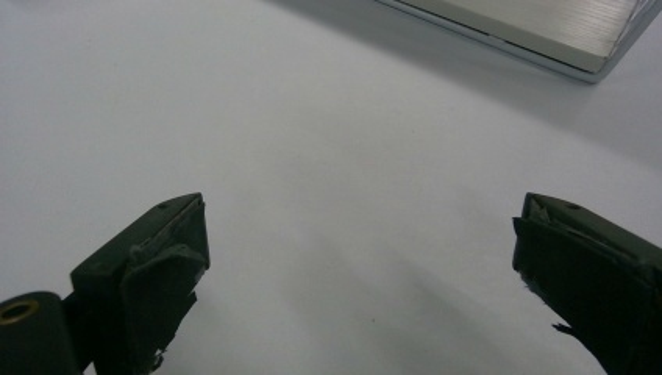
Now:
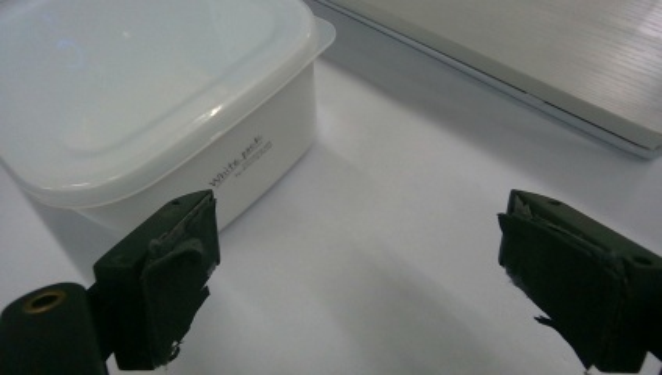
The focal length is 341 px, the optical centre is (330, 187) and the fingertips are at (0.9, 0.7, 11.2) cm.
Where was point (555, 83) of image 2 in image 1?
[520, 25]
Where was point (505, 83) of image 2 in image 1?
[470, 28]
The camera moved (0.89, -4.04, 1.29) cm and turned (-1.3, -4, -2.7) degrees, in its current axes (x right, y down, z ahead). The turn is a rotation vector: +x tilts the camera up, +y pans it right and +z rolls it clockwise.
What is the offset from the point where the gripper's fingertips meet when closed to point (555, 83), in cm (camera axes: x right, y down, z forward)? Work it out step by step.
Match in image 1: (520, 25)
Lens distortion: small
Corrected for the turn = (520, 25) rotated by (1.3, 4, 2.7) degrees = (563, 18)
Parallax in y = 18 - 83 = -65 px
Pixels from centre = 18 - 187 = -169 px
Depth = (focal length * move down - pixels from centre * move ahead) / parallax = (341 * (-4.04) - (-169) * 1.29) / (-65) = (-1377.64 - (-218.01)) / (-65) = -1159.63 / (-65) = 17.8 cm
Right of the camera ≈ 11.9 cm
Down from the camera ≈ -5.5 cm
Offset = (right, down, depth) - fingertips = (11.9, -5.5, 17.8) - (0.9, 0.7, 11.2) = (11.0, -6.2, 6.6) cm
Between the fingers? no
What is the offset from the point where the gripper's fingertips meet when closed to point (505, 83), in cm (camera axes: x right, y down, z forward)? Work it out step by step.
Match in image 1: (470, 28)
Lens distortion: small
Corrected for the turn = (470, 28) rotated by (1.3, 4, 2.7) degrees = (508, 21)
Parallax in y = 21 - 83 = -62 px
Pixels from centre = 21 - 187 = -166 px
Depth = (focal length * move down - pixels from centre * move ahead) / parallax = (341 * (-4.04) - (-166) * 1.29) / (-62) = (-1377.64 - (-214.14)) / (-62) = -1163.5 / (-62) = 18.8 cm
Right of the camera = (x - centre x) * depth / focal length = (505 - 330) * 18.8 / 341 = 9.6 cm
Down from the camera = (y - centre y) * depth / focal length = (83 - 187) * 18.8 / 341 = -5.7 cm
Offset = (right, down, depth) - fingertips = (9.6, -5.7, 18.8) - (0.9, 0.7, 11.2) = (8.7, -6.4, 7.6) cm
Between the fingers? no
